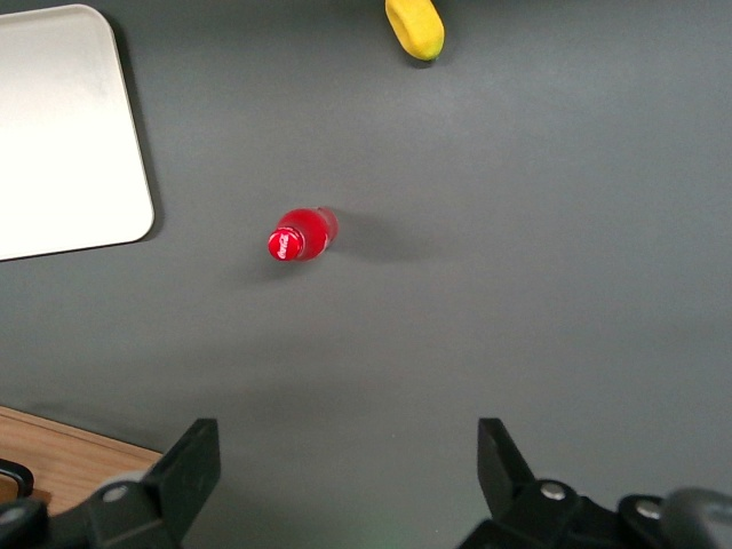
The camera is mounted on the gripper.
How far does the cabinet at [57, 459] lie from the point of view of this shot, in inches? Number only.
21.7
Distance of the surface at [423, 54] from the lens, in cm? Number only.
47.5
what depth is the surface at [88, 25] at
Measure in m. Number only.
0.515
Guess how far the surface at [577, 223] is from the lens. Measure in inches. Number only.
21.7
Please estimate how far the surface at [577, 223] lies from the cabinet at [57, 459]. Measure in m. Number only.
0.719
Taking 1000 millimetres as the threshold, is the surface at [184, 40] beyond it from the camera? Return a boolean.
False
